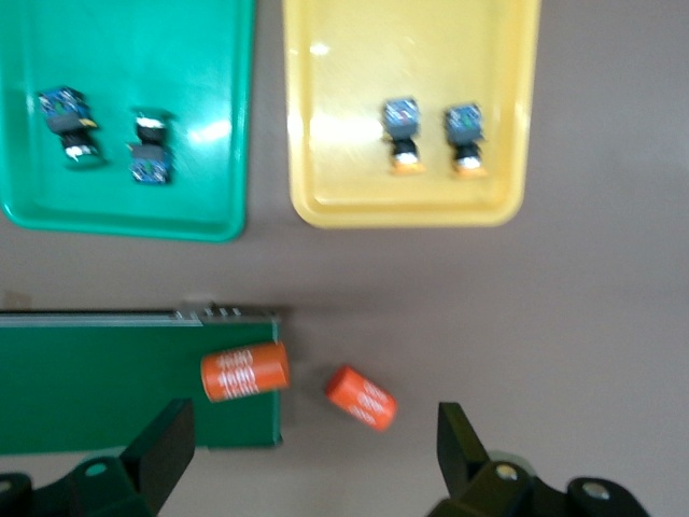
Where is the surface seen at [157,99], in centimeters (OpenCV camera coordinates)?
(-20.6, -17.5, 45.0)

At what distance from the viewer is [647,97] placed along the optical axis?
497mm

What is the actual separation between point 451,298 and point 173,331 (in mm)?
330

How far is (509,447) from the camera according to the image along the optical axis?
0.586 meters

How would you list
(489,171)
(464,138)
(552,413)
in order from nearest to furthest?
(464,138) → (489,171) → (552,413)

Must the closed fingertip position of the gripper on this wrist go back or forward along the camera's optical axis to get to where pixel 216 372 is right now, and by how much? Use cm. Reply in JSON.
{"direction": "forward", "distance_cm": 26.8}

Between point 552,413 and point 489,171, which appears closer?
point 489,171

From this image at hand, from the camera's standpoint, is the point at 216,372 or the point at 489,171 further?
the point at 489,171

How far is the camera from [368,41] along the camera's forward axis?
0.456 m

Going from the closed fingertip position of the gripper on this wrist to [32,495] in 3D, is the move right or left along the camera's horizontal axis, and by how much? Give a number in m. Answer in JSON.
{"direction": "left", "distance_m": 0.066}

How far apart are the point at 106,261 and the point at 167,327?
0.124 metres

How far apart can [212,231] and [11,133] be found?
22.5cm

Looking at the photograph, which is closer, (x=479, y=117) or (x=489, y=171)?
(x=479, y=117)

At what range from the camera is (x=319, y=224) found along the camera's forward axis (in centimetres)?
46.9

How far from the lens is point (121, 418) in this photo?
1.479ft

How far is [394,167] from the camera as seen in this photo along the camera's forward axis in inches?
19.04

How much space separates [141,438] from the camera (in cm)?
12.0

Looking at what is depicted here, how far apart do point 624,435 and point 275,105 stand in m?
0.660

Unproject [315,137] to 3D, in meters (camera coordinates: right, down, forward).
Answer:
(-0.036, -0.139, 0.472)

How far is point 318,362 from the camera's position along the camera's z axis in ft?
1.750

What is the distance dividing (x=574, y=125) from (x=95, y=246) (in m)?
0.583

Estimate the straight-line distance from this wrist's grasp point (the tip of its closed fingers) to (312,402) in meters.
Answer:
0.403

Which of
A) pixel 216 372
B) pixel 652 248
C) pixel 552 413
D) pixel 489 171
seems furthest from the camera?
pixel 552 413

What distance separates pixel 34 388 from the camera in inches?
17.13

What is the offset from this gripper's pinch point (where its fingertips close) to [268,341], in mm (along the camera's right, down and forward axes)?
(-75, 30, 291)

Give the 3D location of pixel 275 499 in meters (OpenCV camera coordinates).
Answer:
(-0.100, 0.330, 0.572)
